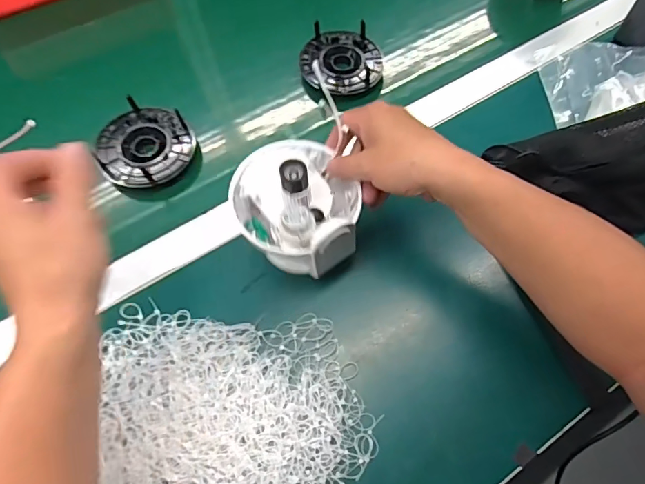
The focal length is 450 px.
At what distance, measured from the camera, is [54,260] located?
31.2cm

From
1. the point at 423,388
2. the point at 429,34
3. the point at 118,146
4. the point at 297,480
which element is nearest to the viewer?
the point at 297,480

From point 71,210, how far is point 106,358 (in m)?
0.167

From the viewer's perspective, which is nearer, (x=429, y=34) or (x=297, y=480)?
(x=297, y=480)

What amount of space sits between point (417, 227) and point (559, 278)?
19.9 centimetres

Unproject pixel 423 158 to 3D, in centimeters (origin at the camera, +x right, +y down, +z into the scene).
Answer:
(8.0, -6.4, 34.5)

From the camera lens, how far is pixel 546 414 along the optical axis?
400 millimetres

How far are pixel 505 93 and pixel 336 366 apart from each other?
414mm

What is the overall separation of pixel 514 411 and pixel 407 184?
0.248 metres

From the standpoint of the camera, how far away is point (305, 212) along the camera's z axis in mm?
384

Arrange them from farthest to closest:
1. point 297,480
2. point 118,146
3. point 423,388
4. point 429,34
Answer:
point 429,34 > point 118,146 > point 423,388 > point 297,480

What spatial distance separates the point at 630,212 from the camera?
0.439 m

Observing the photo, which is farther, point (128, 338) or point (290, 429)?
point (128, 338)

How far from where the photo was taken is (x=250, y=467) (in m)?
0.373

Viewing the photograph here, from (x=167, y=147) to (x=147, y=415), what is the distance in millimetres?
284

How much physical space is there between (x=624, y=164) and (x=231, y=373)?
0.436 meters

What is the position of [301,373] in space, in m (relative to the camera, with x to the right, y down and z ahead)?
(-0.017, 0.123, 0.415)

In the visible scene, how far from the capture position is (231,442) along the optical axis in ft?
1.245

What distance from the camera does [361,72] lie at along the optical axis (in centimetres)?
55.7

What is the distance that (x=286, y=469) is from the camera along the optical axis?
0.375m

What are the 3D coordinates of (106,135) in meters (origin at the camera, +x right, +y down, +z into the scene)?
(-0.229, -0.113, 0.536)

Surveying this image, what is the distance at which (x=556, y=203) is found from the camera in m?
0.318
